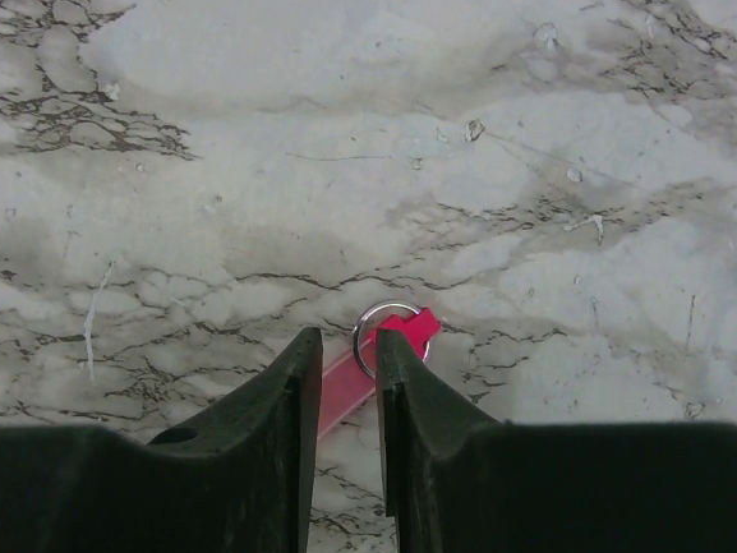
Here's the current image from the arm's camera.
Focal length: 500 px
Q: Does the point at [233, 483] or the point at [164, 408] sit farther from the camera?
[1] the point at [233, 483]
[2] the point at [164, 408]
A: [2] the point at [164, 408]
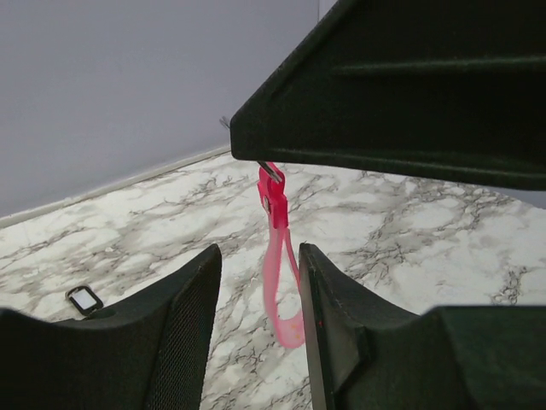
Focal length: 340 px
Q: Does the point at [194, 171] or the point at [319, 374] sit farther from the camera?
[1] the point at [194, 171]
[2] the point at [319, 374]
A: [1] the point at [194, 171]
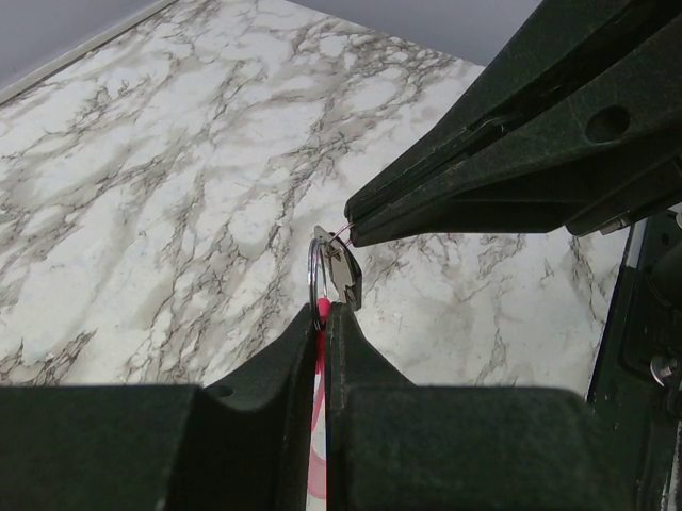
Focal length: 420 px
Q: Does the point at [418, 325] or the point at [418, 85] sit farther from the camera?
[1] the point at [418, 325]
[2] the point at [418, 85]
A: [2] the point at [418, 85]
